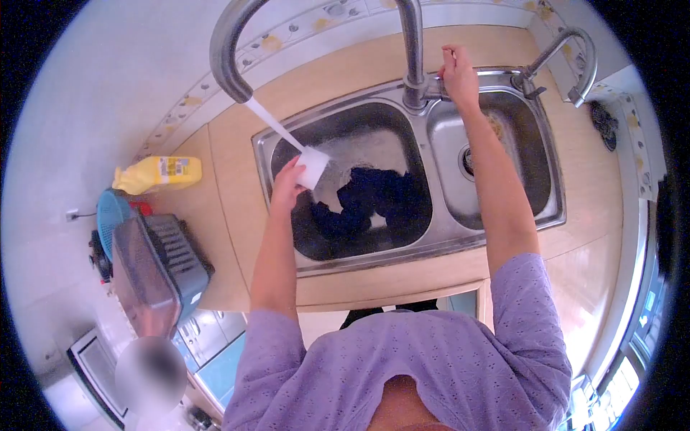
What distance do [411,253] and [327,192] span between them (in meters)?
0.306

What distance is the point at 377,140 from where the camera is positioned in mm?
563

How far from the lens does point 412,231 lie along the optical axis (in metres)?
0.583

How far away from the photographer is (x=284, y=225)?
424 millimetres

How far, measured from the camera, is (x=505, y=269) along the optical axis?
0.663 ft

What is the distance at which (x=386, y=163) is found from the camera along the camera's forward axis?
1.872 ft

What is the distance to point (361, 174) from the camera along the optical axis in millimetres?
592

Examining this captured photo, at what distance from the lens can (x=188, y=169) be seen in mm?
492

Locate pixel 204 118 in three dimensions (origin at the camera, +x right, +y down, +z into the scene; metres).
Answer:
(-0.381, -0.319, 0.490)

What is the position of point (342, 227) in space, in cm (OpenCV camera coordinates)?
(1.6, -0.5, 63.9)

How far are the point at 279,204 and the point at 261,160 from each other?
6.08 inches

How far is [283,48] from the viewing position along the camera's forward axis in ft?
1.089

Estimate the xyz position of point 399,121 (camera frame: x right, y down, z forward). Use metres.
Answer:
(0.170, -0.294, 0.535)

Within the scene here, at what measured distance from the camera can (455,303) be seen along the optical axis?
3.072ft

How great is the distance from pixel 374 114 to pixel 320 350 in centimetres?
57.3
